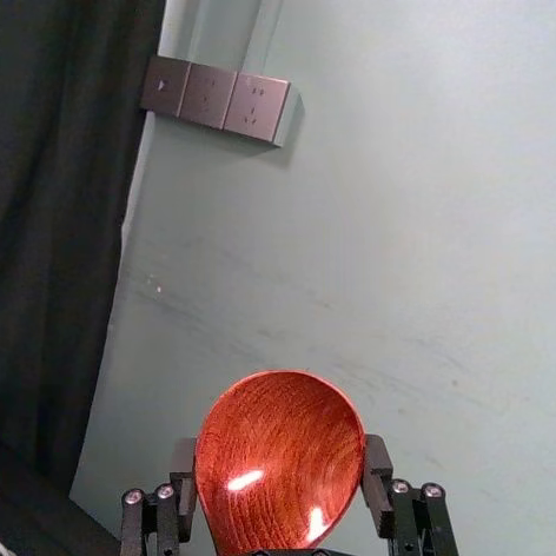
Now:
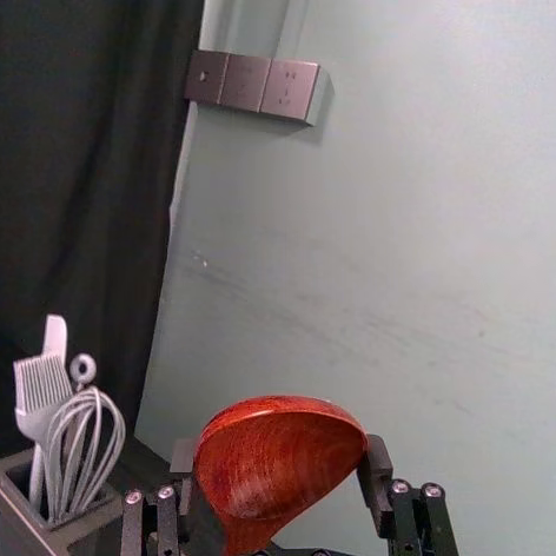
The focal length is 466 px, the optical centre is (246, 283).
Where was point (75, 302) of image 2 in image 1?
[12, 328]
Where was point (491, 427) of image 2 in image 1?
[462, 481]
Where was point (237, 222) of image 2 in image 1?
[195, 246]
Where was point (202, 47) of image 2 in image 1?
[161, 53]
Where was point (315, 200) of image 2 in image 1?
[280, 228]
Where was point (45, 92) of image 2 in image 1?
out of view
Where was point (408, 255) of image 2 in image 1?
[379, 293]
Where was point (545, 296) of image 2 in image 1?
[523, 346]
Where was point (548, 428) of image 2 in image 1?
[521, 486]
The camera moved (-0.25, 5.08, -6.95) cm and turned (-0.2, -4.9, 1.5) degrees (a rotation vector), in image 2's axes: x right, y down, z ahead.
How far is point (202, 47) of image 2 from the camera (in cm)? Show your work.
In image 1: (161, 53)
Lens distortion: small
With the camera's turn undone = (161, 53) rotated by (0.2, 4.9, -1.5) degrees = (196, 56)
Shift in y = 56 - 47 = 9 px, too small to triangulate
Estimated depth ≈ 85.6 cm
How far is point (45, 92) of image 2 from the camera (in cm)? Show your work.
In image 1: out of view, so can't triangulate
Estimated depth ≈ 75.4 cm
